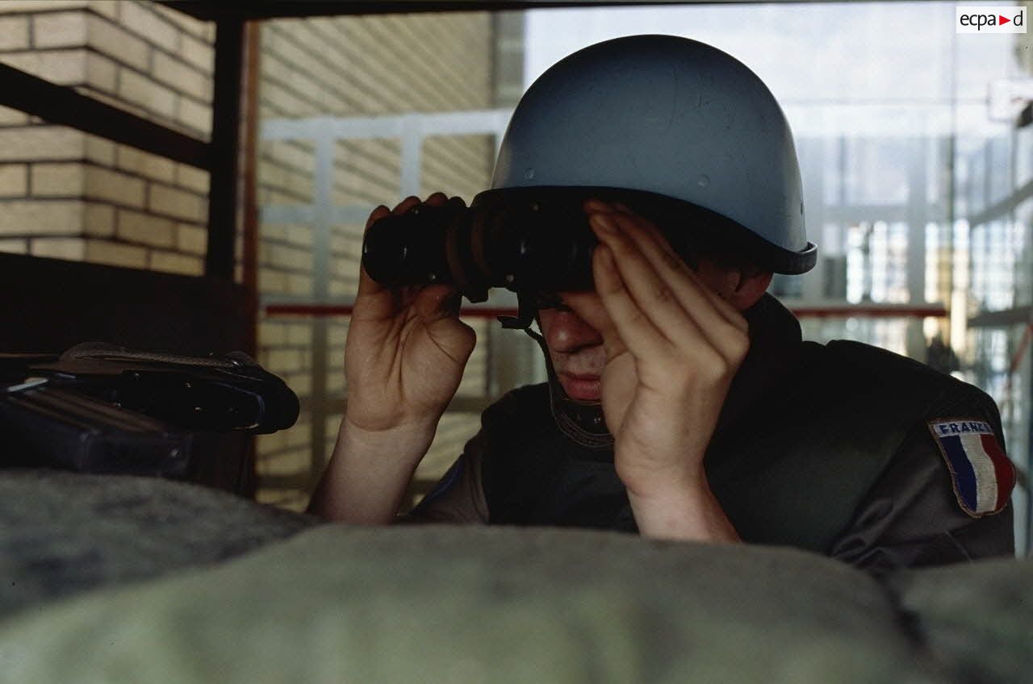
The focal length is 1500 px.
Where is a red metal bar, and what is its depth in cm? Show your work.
Pixel: (505, 309)
Opposite edges: (262, 309), (944, 314)
Apparent span = sqrt((944 - 262)^2 + (314 - 309)^2) = 682 px
Physical span: about 137.8 cm
Distance from the camera = focal length * physical span / apparent span = 1500 * 137.8 / 682 = 303.1 cm
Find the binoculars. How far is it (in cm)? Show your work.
Pixel: (512, 239)
Opposite edges: (362, 258), (713, 215)
Apparent span = sqrt((713 - 362)^2 + (258 - 215)^2) = 354 px
Physical span: about 26.3 cm
Distance from the camera = focal length * physical span / apparent span = 1500 * 26.3 / 354 = 111.4 cm
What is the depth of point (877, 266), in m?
2.947
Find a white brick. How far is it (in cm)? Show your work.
Pixel: (115, 254)
Opposite edges: (85, 249), (146, 260)
Apparent span = sqrt((146 - 85)^2 + (260 - 249)^2) = 62 px
Physical span: about 9.1 cm
Distance from the camera = focal length * physical span / apparent span = 1500 * 9.1 / 62 = 220.2 cm
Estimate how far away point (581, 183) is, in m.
1.274
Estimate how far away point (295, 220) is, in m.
3.060
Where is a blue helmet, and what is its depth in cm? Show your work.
Pixel: (665, 140)
Opposite edges: (529, 91), (799, 187)
Apparent span = sqrt((799 - 529)^2 + (187 - 91)^2) = 287 px
Physical span: about 24.7 cm
Distance from the camera = focal length * physical span / apparent span = 1500 * 24.7 / 287 = 129.1 cm
